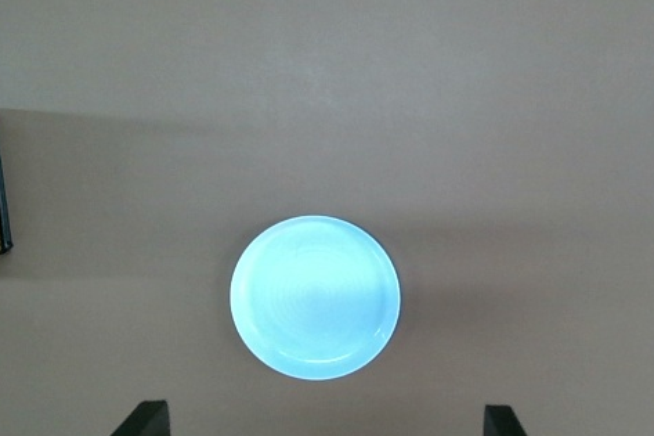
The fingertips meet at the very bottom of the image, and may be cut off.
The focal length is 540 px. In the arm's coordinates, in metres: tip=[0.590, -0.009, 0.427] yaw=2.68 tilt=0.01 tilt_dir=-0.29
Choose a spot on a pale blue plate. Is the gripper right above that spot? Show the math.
Pale blue plate: pixel (315, 287)
Where the gripper would land: (357, 232)
Offset right in the picture ≈ -0.048 m
Offset up in the picture ≈ -0.062 m
Picture right, in the arm's axes = (cos(yaw), sin(yaw)) = (cos(2.68), sin(2.68)) = (-0.895, 0.445)
Picture up, in the arm's axes = (-sin(yaw), cos(yaw)) = (-0.445, -0.895)
Move = offset right * picture right + offset up * picture up = -0.048 * (-0.895, 0.445) + (-0.062) * (-0.445, -0.895) = (0.071, 0.034) m
New position = tip + move = (0.590, -0.009) + (0.071, 0.034) = (0.661, 0.025) m
Distance to move = sqrt(0.071^2 + 0.034^2) = 0.079 m
Lined up (within 0.02 m)? 0.079 >= 0.02, so no
